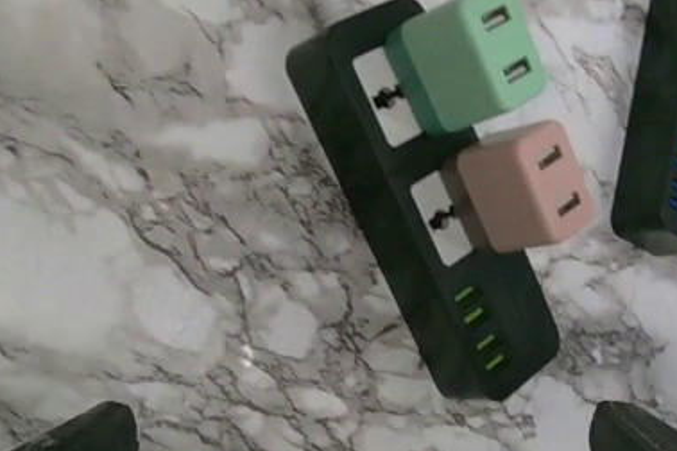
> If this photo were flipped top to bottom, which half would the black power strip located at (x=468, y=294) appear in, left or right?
right
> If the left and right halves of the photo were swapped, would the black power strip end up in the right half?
no
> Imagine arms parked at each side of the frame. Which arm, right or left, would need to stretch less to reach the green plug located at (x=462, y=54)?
right
